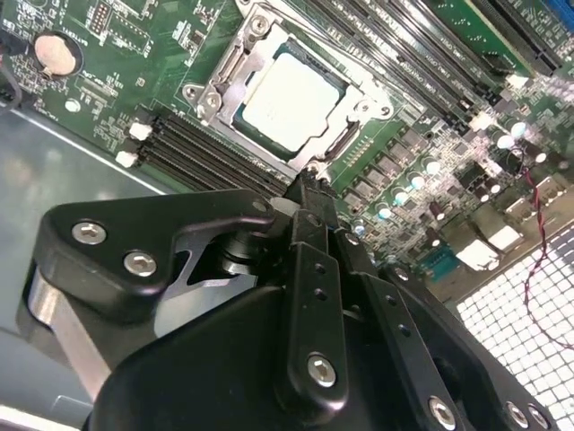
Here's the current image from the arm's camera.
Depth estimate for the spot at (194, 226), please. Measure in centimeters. 8.7cm.
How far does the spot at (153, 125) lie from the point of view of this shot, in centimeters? 19.6cm.
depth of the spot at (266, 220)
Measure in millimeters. 108mm.
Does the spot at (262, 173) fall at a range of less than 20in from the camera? Yes.
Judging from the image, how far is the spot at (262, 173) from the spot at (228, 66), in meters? 0.066m.
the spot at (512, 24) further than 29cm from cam No.
